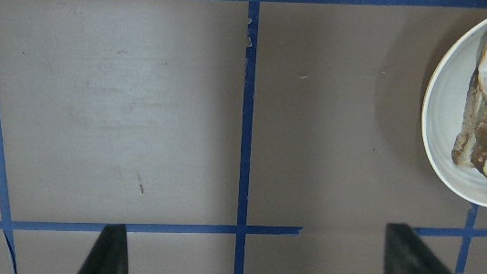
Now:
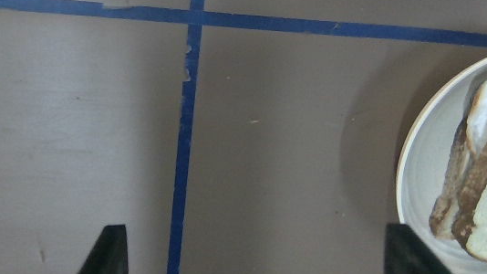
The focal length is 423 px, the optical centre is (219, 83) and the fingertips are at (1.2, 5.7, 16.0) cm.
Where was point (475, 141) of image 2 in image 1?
[486, 85]
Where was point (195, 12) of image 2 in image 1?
out of view
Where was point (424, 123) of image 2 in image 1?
[441, 73]
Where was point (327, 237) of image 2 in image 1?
[366, 170]
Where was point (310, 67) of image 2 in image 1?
[347, 31]
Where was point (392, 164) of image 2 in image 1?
[418, 108]
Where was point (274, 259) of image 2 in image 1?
[322, 191]
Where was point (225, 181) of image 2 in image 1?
[282, 126]
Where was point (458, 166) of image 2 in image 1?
[473, 107]
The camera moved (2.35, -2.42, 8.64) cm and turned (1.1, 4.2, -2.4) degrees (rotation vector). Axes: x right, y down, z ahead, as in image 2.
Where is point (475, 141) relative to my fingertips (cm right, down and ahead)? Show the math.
Same point in image 1: (486, 85)
Lens distortion: small
Without the rotation = (486, 85) rotated by (-1.1, -4.2, 2.4) degrees = (444, 103)
Disparity in y = 103 − 141 = -38 px
Pixels from centre = 103 − 83 = 20 px
Depth = (focal length × move down − pixels from centre × move ahead) / disparity = (423 × (-2.42) − 20 × 8.64) / (-38) = (-1023.66 − 172.8) / (-38) = -1196.46 / (-38) = 31.5 cm
Right of the camera = (x − centre x) × depth / focal length = (475 − 219) × 31.5 / 423 = 19.1 cm
Down from the camera = (y − centre y) × depth / focal length = (141 − 83) × 31.5 / 423 = 4.3 cm
From the fingertips = (right, down, depth) − fingertips = (19.1, 4.3, 31.5) − (1.2, 5.7, 16.0) = (17.9, -1.4, 15.5) cm
Would closing now pinch that exact spot? no
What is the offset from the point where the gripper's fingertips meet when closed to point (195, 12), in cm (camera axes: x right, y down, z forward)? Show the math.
Same point in image 1: out of view, so can't triangulate
Depth by eye ≈ 29.5 cm
Right of the camera = (x − centre x) × depth / focal length = (195 − 219) × 29.5 / 423 = -1.7 cm
Down from the camera = (y − centre y) × depth / focal length = (12 − 83) × 29.5 / 423 = -5.0 cm
From the fingertips = (right, down, depth) − fingertips = (-1.7, -5.0, 29.5) − (1.2, 5.7, 16.0) = (-2.9, -10.7, 13.5) cm
Would closing now pinch that exact spot? no
